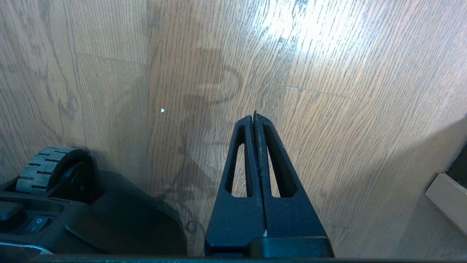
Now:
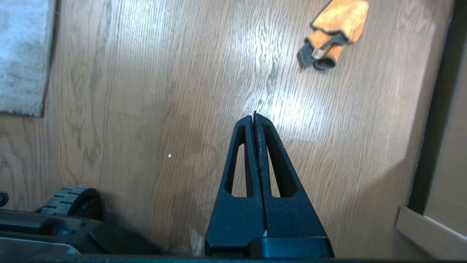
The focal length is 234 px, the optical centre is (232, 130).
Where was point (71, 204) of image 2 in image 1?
[50, 174]
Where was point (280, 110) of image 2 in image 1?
[307, 52]
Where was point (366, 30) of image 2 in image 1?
out of view
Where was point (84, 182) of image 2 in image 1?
[67, 138]
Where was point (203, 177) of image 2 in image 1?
[204, 135]
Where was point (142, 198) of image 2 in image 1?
[137, 156]
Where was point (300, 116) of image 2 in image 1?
[333, 61]
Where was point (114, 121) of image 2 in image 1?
[86, 66]
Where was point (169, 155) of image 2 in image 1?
[162, 110]
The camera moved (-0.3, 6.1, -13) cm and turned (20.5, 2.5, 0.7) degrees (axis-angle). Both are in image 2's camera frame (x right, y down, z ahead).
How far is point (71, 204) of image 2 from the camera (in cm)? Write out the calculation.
Same point in image 1: (50, 174)
Lens distortion: small
Without the rotation = (50, 174) rotated by (-20.5, -2.5, -0.7) degrees = (4, 278)
Disparity in y = 278 - 204 = 74 px
Pixels from centre = 278 - 130 = 148 px
Depth = (focal length * move down - pixels from centre * move ahead) / disparity = (234 * 6.1 - 148 * (-13)) / 74 = (1427.4 - (-1924)) / 74 = 3351.4 / 74 = 45.3 cm
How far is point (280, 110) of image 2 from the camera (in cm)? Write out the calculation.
Same point in image 1: (307, 52)
Lens distortion: small
Without the rotation = (307, 52) rotated by (-20.5, -2.5, -0.7) degrees = (292, 138)
Disparity in y = 138 - 110 = 28 px
Pixels from centre = 138 - 130 = 8 px
Depth = (focal length * move down - pixels from centre * move ahead) / disparity = (234 * 6.1 - 8 * (-13)) / 28 = (1427.4 - (-104)) / 28 = 1531.4 / 28 = 54.7 cm
